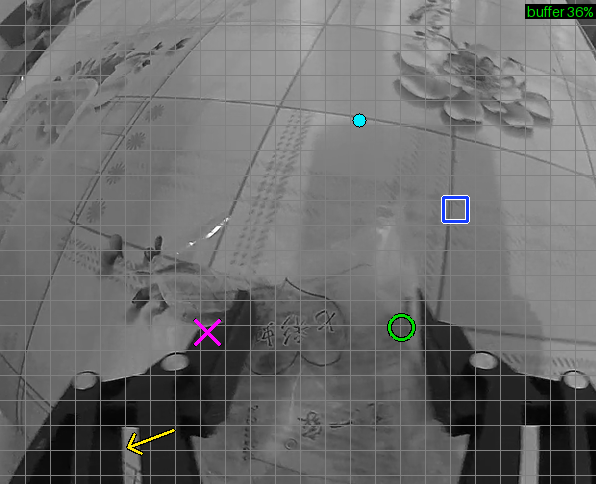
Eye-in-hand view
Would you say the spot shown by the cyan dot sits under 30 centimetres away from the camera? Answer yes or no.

yes

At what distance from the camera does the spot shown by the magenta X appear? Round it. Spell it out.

ten centimetres

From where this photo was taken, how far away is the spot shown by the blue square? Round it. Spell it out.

fourteen centimetres

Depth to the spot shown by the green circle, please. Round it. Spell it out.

twelve centimetres

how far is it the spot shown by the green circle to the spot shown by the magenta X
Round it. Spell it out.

seven centimetres

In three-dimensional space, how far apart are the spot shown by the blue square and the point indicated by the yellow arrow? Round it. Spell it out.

nineteen centimetres

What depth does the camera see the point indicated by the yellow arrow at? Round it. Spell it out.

eleven centimetres

